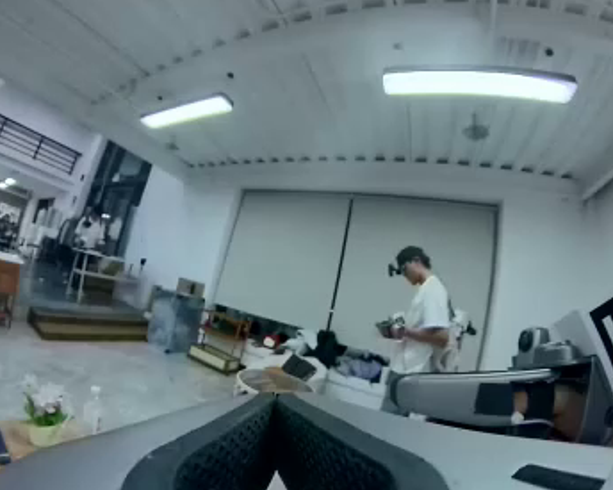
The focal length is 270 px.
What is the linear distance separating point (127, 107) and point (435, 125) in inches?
136.76

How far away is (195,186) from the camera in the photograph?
14.375ft

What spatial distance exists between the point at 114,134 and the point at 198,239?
202.3 centimetres

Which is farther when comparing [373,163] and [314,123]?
[373,163]

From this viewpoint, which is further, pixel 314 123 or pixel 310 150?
pixel 310 150

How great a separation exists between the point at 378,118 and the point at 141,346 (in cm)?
384.0

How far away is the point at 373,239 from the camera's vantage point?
10.966 ft

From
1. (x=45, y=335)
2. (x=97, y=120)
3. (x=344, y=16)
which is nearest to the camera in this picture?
(x=344, y=16)

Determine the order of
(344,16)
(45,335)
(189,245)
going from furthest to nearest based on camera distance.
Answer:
(189,245)
(45,335)
(344,16)

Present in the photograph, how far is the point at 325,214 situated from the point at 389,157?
1.089 m

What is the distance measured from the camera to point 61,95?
7.512 feet

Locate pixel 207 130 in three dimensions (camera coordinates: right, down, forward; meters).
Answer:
(-1.234, -1.489, 3.195)

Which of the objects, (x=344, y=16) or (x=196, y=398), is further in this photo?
(x=196, y=398)

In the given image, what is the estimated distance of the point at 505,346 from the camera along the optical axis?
7.858 feet

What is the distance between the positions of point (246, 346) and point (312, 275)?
1263mm

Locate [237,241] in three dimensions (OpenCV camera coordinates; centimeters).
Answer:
(-102.9, -6.0, 397.8)

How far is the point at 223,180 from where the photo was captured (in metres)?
4.170

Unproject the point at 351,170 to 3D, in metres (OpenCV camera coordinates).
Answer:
(0.589, -0.957, 3.436)

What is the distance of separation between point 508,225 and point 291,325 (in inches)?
110.57

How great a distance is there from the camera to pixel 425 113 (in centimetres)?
228.9

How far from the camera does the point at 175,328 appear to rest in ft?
10.351

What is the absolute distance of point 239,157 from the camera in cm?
384.9

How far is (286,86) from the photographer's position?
2286 mm
